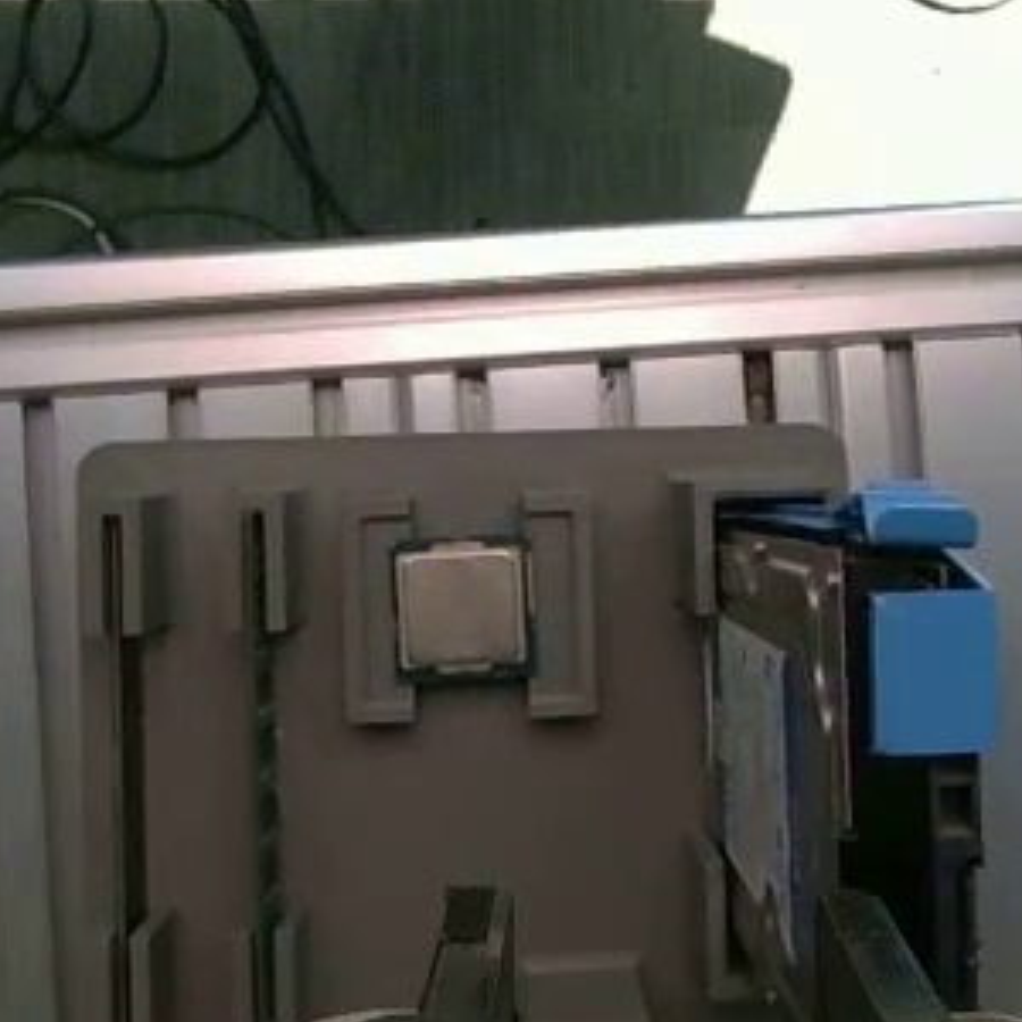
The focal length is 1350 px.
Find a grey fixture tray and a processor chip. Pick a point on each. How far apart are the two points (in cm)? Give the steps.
Grey fixture tray: pixel (621, 849), depth ≈ 36.0 cm
Processor chip: pixel (458, 601), depth ≈ 35.1 cm
Offset in the image plane ≈ 8.0 cm
Depth offset = 36.0 − 35.1 = 0.9 cm
Straight-line distance = √(offset in the image plane² + depth offset²) = √(8.0² + 0.9²) = 8.1 cm
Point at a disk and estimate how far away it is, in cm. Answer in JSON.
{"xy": [764, 764], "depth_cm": 28.1}
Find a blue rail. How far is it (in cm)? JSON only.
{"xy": [928, 655], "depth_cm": 21.6}
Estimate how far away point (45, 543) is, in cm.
36.9
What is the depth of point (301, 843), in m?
0.357
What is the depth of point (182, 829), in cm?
35.6
